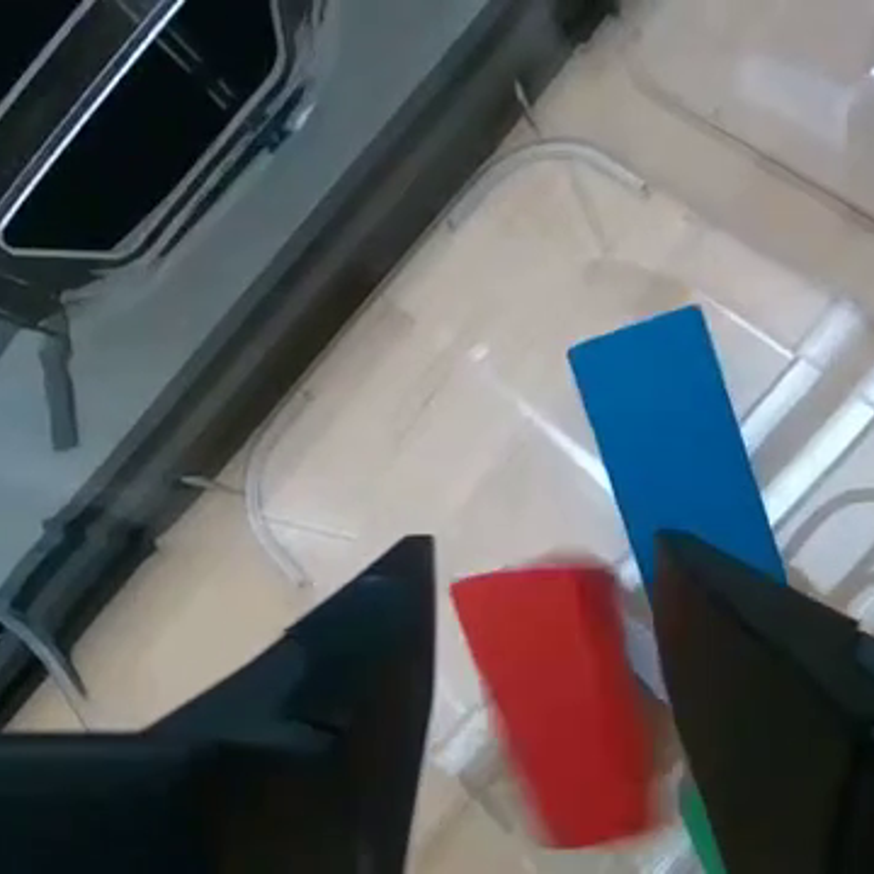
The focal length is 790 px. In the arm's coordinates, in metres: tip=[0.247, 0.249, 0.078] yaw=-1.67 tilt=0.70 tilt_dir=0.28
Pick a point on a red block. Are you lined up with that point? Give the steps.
Red block: pixel (537, 610)
Where the gripper would land if it went straight down: (616, 623)
Offset right in the picture ≈ -0.013 m
Offset up in the picture ≈ 0.002 m
Picture right, in the arm's axes = (cos(yaw), sin(yaw)) = (cos(-1.67), sin(-1.67)) = (-0.099, -0.995)
Picture up, in the arm's axes = (-sin(yaw), cos(yaw)) = (0.995, -0.099)
Move = offset right · picture right + offset up · picture up = -0.013 · (-0.099, -0.995) + 0.002 · (0.995, -0.099) = (0.003, 0.013) m
Goal = tip + move = (0.247, 0.249) + (0.003, 0.013) = (0.250, 0.262) m
Distance to move = √(0.003² + 0.013²) = 0.013 m
Lined up (within 0.02 m)? 0.013 < 0.02, so yes
